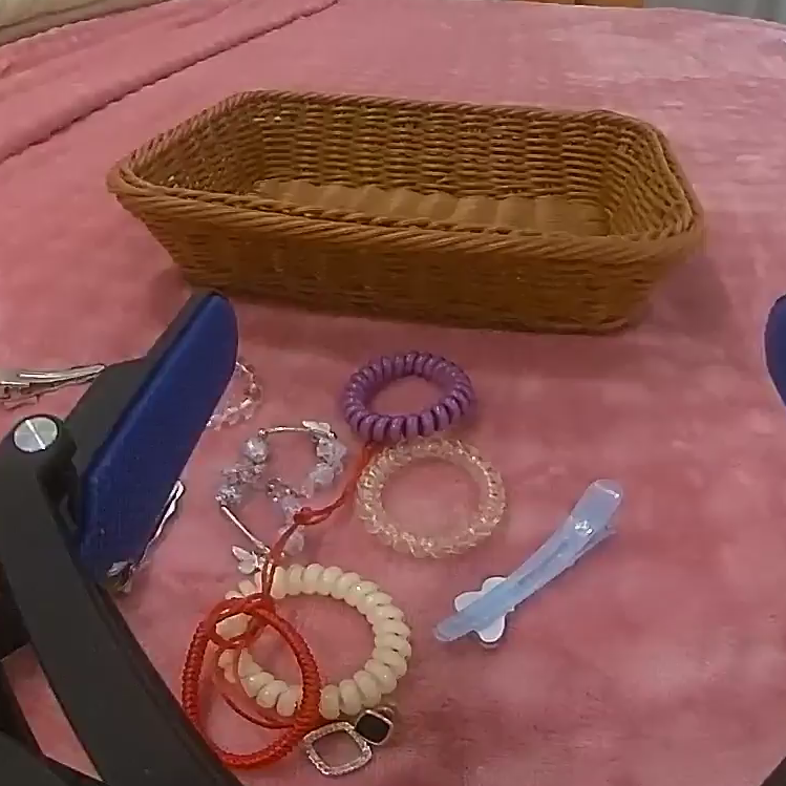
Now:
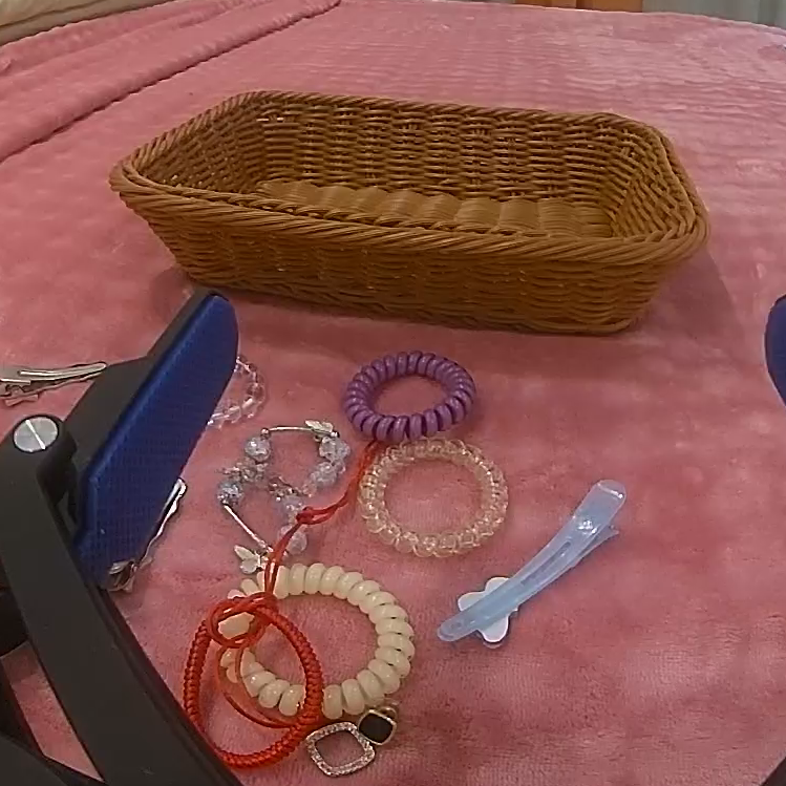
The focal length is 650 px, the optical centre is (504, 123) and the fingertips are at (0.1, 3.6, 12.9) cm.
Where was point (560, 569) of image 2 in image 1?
[556, 569]
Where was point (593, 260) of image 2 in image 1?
[590, 259]
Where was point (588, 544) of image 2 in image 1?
[584, 544]
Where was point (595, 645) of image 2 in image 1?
[593, 646]
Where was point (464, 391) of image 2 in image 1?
[461, 391]
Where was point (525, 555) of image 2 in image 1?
[522, 555]
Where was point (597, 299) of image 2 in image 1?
[594, 298]
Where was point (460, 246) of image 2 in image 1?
[456, 245]
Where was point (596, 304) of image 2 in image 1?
[593, 303]
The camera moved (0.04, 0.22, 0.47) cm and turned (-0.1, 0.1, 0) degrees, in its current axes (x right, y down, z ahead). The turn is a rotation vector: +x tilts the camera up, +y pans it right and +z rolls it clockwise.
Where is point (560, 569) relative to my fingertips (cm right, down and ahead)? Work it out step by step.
Same point in image 1: (556, 569)
Lens distortion: too large to triangulate
Estimated depth ≈ 16.1 cm
Right of the camera ≈ 1.7 cm
Down from the camera ≈ 13.5 cm
From the fingertips = (right, down, depth) - fingertips = (1.7, 13.5, 16.1) - (0.1, 3.6, 12.9) = (1.6, 9.9, 3.2) cm
Would closing now pinch that exact spot? no
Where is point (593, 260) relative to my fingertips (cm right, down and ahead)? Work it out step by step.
Same point in image 1: (590, 259)
Lens distortion: small
Without the rotation = (590, 259) rotated by (0.1, -0.1, 0) degrees = (589, 258)
Shift in x = 589 - 593 = -4 px, too small to triangulate
Estimated depth ≈ 25.3 cm
Right of the camera ≈ 3.5 cm
Down from the camera ≈ 5.5 cm
From the fingertips = (right, down, depth) - fingertips = (3.5, 5.5, 25.3) - (0.1, 3.6, 12.9) = (3.4, 1.9, 12.4) cm
Would closing now pinch that exact spot? no
